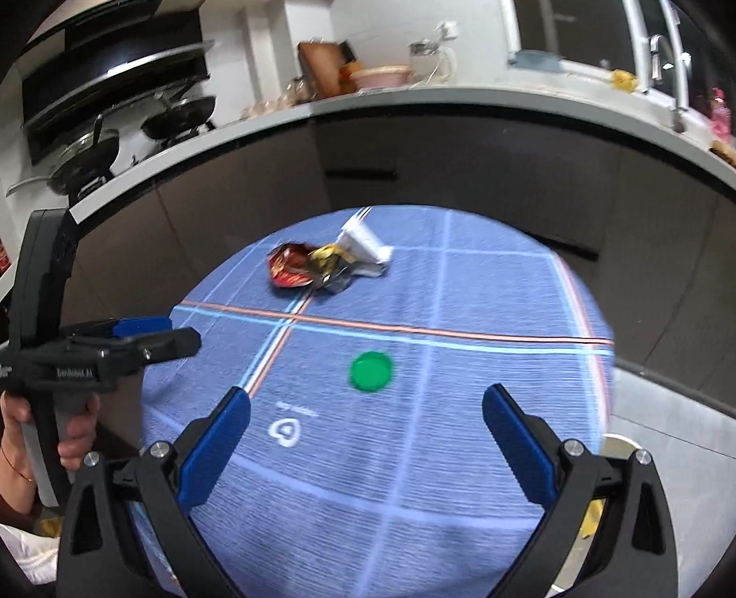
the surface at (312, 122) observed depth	37.5 in.
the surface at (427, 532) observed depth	5.2 in.
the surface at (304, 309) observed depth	12.9 in.
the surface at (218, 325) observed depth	12.8 in.
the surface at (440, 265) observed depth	14.0 in.
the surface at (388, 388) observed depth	9.1 in.
